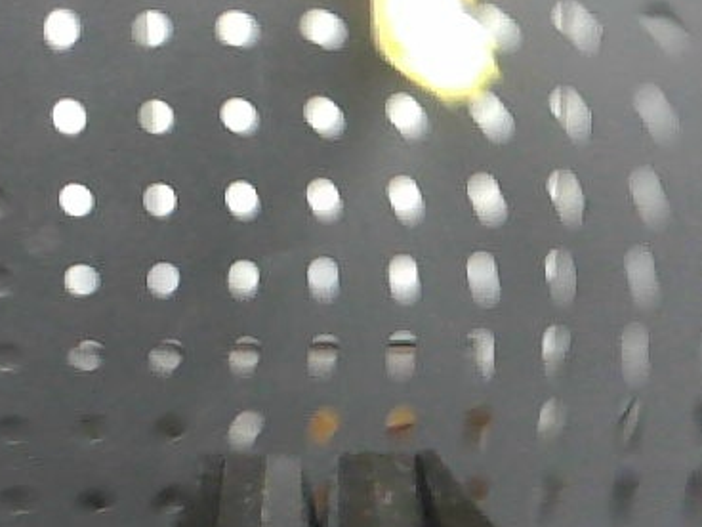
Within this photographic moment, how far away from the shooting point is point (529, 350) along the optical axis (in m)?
0.190

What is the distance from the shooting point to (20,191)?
0.582ft

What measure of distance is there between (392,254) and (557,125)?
40mm

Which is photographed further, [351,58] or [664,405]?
[664,405]

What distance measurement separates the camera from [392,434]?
19.3 cm

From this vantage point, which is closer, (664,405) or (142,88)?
(142,88)

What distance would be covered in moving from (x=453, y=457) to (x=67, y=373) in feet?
0.261

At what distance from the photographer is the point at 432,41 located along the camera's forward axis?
0.535 ft

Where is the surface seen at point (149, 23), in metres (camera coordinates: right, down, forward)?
(-0.036, -0.043, 0.170)

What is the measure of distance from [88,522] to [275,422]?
0.044m

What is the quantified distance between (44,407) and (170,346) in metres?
0.028

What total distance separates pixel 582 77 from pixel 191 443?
104mm

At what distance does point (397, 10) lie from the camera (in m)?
0.165

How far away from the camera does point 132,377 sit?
0.610 feet

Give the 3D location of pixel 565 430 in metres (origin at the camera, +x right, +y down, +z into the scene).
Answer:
(0.044, 0.034, 0.195)

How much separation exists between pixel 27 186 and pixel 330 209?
57mm

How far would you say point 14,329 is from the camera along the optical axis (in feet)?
0.599

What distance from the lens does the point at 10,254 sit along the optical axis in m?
0.180

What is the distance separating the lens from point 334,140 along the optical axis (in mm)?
178

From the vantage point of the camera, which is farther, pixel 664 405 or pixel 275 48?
pixel 664 405

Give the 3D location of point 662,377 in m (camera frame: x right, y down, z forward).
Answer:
(0.063, 0.023, 0.195)
